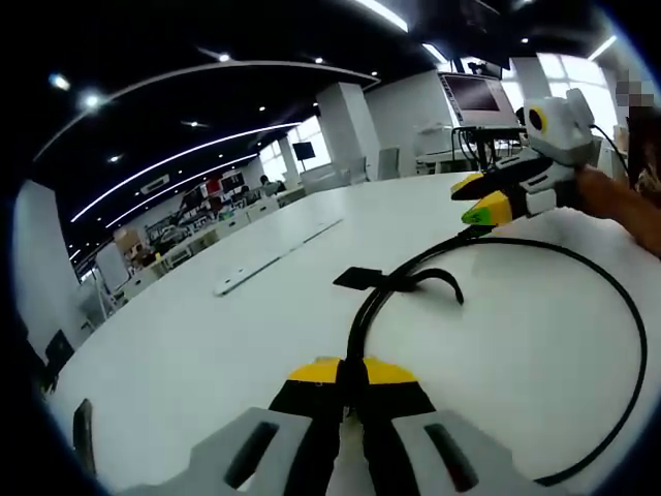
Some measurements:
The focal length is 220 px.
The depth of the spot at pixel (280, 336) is 17.4 cm.
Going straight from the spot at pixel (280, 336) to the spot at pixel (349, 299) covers 7.1 cm.
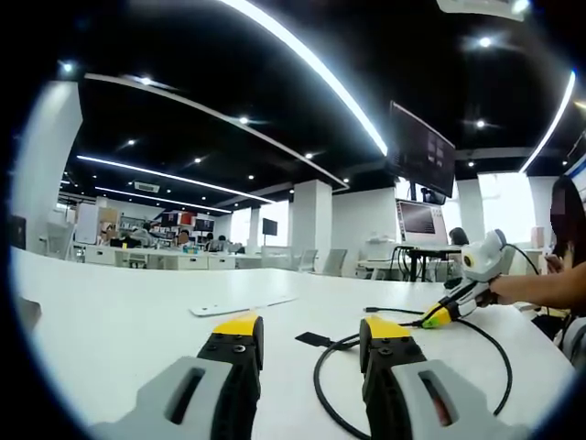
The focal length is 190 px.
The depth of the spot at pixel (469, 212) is 348.4 cm.
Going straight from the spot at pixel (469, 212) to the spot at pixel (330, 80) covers 433.7 cm.
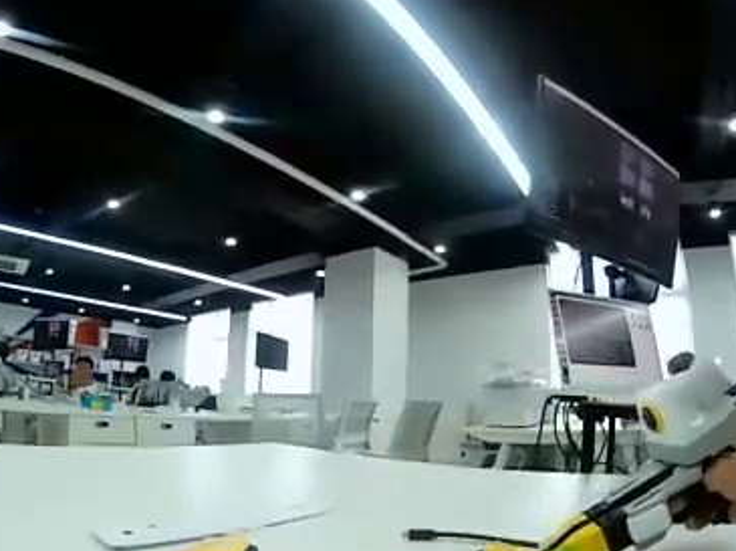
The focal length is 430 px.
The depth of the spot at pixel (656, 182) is 93.5 cm.
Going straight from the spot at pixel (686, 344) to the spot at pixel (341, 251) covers 414.5 cm.
